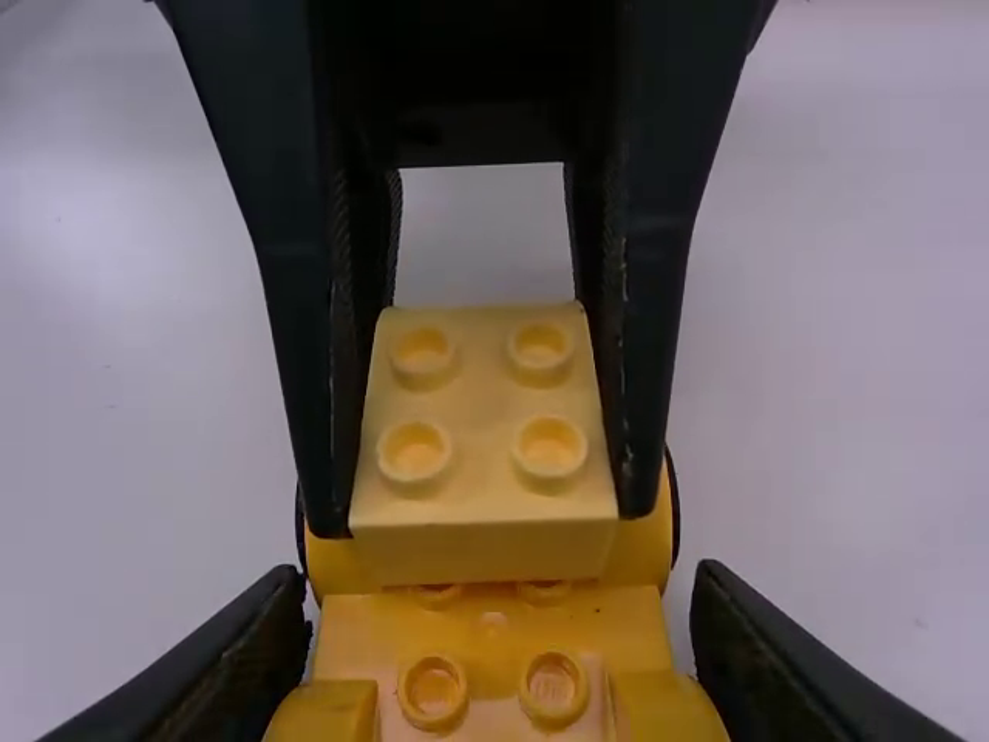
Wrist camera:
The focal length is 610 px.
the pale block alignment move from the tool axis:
3 mm left, 32 mm up.
